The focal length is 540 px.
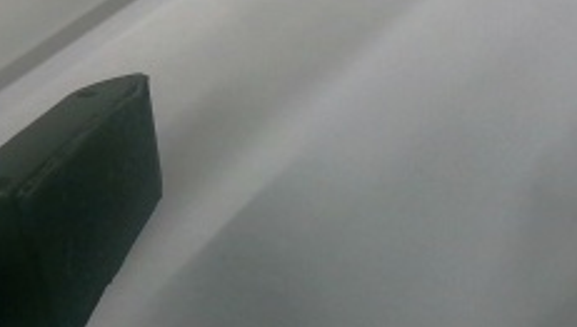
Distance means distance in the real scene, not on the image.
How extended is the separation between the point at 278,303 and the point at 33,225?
0.179 feet

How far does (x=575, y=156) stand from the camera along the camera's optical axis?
0.364 ft

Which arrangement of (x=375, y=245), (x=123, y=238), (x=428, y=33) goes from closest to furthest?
(x=123, y=238) < (x=375, y=245) < (x=428, y=33)

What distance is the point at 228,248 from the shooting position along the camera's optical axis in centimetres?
11.7

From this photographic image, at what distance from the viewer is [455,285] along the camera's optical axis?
0.105 metres

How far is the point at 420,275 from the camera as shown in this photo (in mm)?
107

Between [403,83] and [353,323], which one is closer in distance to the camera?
[353,323]

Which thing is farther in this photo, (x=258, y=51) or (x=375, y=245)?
(x=258, y=51)

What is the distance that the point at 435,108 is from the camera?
12.2 cm

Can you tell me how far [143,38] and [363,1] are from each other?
59 mm

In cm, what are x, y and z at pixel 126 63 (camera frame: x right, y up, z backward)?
(-4.2, 2.6, -14.4)

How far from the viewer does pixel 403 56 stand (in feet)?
0.426

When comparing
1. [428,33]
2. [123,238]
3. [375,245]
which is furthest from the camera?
[428,33]

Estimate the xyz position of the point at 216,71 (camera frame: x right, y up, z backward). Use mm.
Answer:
(-18, 23, -138)

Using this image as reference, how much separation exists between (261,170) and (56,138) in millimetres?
53

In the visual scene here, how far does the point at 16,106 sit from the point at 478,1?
121 millimetres

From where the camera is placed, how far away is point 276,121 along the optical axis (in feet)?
0.421

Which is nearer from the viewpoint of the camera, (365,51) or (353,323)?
(353,323)

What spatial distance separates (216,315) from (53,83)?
0.076 m

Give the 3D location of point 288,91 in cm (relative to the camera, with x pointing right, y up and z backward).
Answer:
(0.0, 1.8, -13.1)

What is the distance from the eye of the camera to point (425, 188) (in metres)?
0.114

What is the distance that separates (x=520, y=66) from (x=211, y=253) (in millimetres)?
83

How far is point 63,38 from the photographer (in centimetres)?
15.0
